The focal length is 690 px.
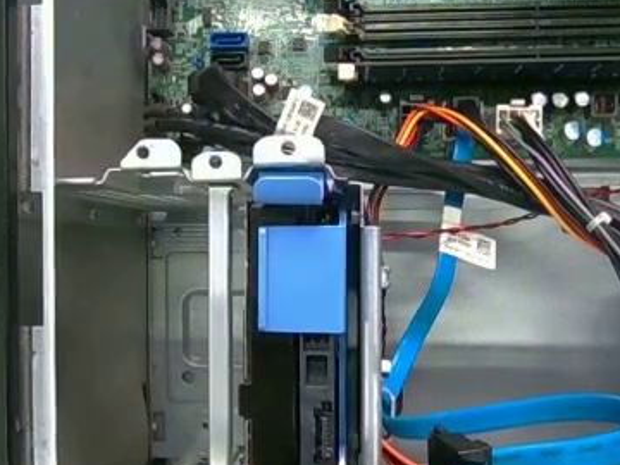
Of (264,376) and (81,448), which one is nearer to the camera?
(264,376)

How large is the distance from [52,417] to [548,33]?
0.25m

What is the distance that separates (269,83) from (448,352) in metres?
0.15

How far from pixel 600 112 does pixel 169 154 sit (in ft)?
0.68

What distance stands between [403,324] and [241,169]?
17.7 centimetres

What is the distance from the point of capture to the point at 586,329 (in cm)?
31.9

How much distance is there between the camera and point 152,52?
0.31m

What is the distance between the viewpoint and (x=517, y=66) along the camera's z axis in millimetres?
286

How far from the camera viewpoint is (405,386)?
32.3cm

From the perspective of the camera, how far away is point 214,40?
30.8 centimetres

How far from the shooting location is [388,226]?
32.3 cm

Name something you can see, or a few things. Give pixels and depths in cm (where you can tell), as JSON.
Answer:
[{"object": "disk", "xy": [302, 345], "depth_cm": 17.1}, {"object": "drive cage", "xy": [193, 345], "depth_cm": 32.3}, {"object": "blue cable", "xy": [555, 462]}]

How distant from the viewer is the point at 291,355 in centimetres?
17.1

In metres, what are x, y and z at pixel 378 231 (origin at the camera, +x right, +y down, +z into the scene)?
(0.018, 0.000, 0.179)

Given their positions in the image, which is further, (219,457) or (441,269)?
(441,269)

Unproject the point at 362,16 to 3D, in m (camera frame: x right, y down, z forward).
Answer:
(0.023, -0.094, 0.301)

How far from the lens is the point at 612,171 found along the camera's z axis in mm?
305

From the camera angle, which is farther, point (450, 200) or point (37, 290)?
point (450, 200)
